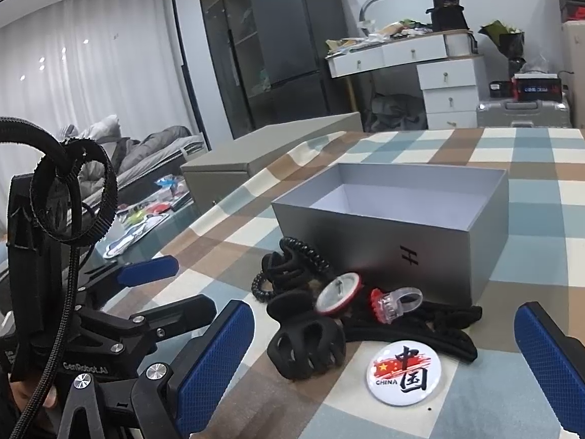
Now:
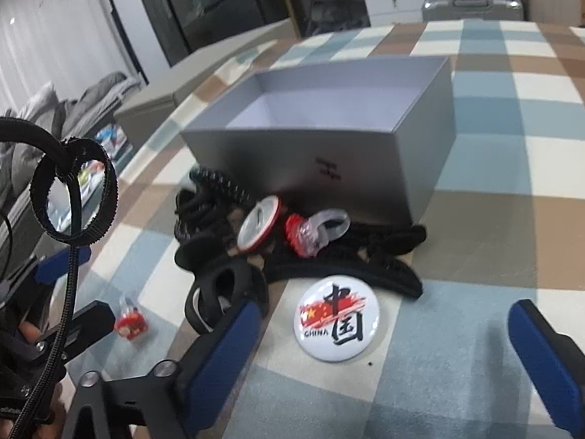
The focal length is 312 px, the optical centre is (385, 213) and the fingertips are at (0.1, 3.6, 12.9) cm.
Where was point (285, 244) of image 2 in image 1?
[365, 312]
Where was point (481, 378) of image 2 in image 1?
[519, 423]
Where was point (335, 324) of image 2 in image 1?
[403, 376]
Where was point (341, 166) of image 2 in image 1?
[420, 254]
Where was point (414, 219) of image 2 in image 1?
[473, 301]
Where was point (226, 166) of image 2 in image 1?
[313, 240]
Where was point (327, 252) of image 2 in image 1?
[401, 321]
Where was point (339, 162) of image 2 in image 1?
[419, 250]
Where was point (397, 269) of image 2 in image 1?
[458, 338]
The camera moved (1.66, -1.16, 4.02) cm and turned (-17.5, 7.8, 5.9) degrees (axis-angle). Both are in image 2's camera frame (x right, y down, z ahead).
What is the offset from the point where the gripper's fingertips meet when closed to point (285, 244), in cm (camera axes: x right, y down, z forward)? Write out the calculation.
Same point in image 1: (365, 312)
Lens distortion: small
Corrected for the turn = (365, 312) rotated by (17.5, -7.8, -5.9) degrees = (329, 218)
Shift in x = 329 - 285 = 44 px
Pixels from centre = 329 - 385 = -56 px
Depth = (focal length * move right - pixels from centre * move ahead) / shift = (312 * 1.66 - (-56) * 4.02) / 44 = (517.92 - (-225.12)) / 44 = 743.04 / 44 = 16.9 cm
Right of the camera ≈ -5.6 cm
Down from the camera ≈ 1.8 cm
Offset = (right, down, depth) - fingertips = (-5.6, 1.8, 16.9) - (0.1, 3.6, 12.9) = (-5.7, -1.8, 4.0) cm
Would the fingertips close on that exact spot? no
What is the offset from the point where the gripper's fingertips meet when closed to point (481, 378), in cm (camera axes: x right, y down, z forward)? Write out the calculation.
Same point in image 1: (519, 423)
Lens distortion: too large to triangulate
Depth by eye ≈ 11.0 cm
Right of the camera ≈ 3.9 cm
Down from the camera ≈ 6.7 cm
Offset = (right, down, depth) - fingertips = (3.9, 6.7, 11.0) - (0.1, 3.6, 12.9) = (3.8, 3.1, -1.9) cm
Would the fingertips close on that exact spot? no
